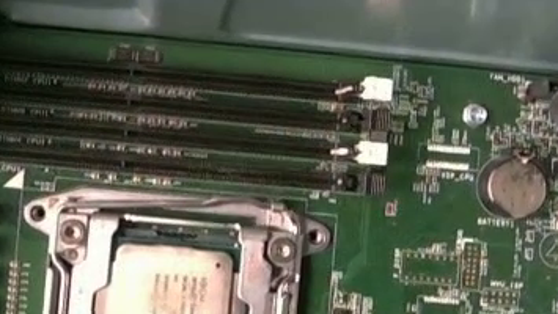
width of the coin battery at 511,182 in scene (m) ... 0.024
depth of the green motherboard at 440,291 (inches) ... 8.4
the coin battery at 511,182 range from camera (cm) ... 20.8
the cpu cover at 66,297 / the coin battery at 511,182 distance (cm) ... 15.3
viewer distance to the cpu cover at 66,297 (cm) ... 20.4
